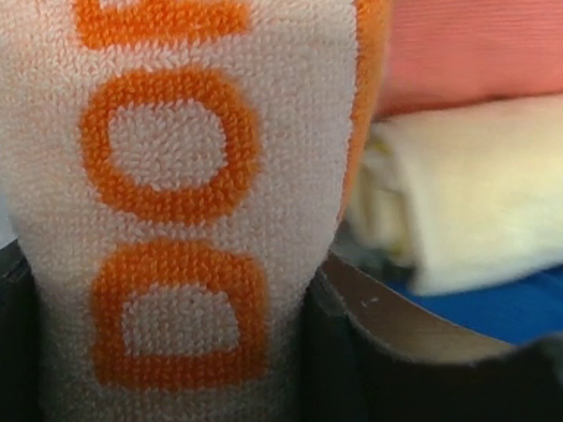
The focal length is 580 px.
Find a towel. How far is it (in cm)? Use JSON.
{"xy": [487, 194], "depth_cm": 17.6}
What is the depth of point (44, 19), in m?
0.080
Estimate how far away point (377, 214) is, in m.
0.195
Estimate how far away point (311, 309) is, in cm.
9.4
